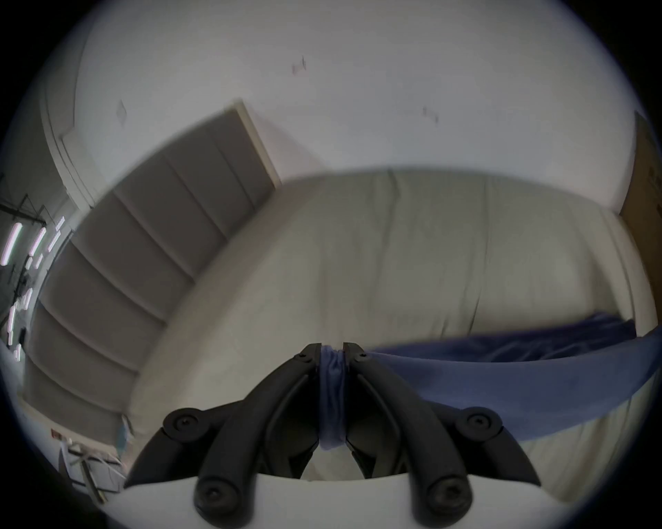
Question: Give me the depth of pixel 431,248. Reply in plain English.
Answer: 300 mm or so.

Question: Give me the depth of pixel 237,354. Reply in plain English.
Answer: 270 mm or so.

Question: Give me the depth of pixel 377,423. Reply in plain English.
Answer: 60 mm or so.

Question: Give me the depth of pixel 380,330. Reply in plain English.
Answer: 239 mm or so.

